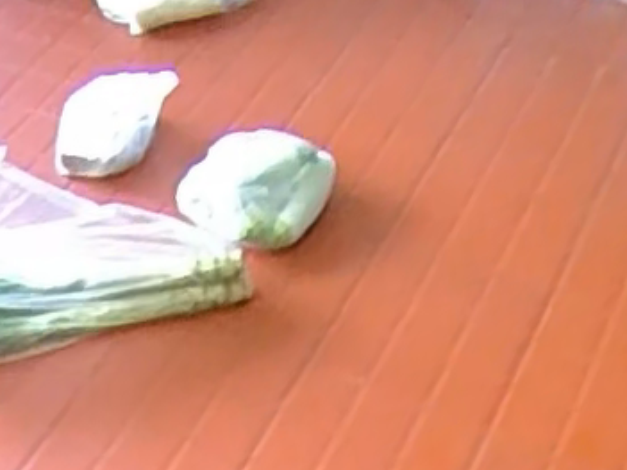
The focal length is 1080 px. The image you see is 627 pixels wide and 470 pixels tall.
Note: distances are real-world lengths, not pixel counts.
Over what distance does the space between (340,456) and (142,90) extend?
29.61 inches

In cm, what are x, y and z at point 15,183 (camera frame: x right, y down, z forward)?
(-45.4, -7.9, 162.0)

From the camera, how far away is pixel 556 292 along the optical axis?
5.727 feet

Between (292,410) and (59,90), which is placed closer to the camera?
(292,410)

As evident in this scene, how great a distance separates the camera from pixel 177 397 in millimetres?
1663

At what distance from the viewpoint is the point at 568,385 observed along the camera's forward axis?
5.336 feet

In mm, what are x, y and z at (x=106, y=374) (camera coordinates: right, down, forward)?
(-323, 217, 1677)

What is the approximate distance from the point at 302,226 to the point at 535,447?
523mm

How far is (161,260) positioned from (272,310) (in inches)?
7.82

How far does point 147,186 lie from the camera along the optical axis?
6.373 ft

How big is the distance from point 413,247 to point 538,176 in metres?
0.27

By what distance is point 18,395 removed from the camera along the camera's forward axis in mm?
1656

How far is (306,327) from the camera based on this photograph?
1.74 m

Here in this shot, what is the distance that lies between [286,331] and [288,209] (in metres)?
0.21

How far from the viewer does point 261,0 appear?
2223 mm

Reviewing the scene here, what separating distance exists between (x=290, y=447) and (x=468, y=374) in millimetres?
296

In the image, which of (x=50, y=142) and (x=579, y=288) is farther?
(x=50, y=142)

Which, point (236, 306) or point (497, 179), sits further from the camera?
point (497, 179)

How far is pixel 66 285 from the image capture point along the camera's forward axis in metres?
1.68

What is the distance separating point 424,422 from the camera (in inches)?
63.61

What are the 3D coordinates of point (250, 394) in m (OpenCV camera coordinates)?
(-0.097, 0.245, 1.670)
